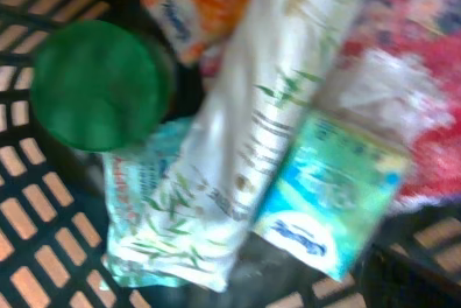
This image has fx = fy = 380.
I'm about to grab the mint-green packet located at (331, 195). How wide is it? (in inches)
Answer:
1.9 in
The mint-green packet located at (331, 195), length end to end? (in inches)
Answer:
2.8 in
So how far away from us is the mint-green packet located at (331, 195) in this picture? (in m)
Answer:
0.180 m
